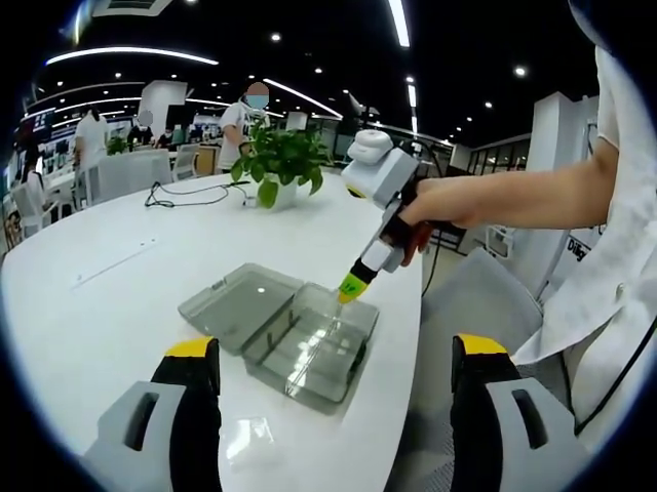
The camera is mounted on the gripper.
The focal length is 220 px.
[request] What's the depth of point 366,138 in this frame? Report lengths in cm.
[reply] Depth: 20.1 cm.
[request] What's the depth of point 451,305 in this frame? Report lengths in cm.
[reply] Depth: 32.3 cm.
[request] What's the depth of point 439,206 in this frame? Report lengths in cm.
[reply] Depth: 18.7 cm.
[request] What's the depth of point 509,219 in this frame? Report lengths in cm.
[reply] Depth: 17.1 cm.
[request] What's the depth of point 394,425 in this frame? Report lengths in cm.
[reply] Depth: 17.0 cm.
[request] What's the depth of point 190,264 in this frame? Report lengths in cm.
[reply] Depth: 35.6 cm.
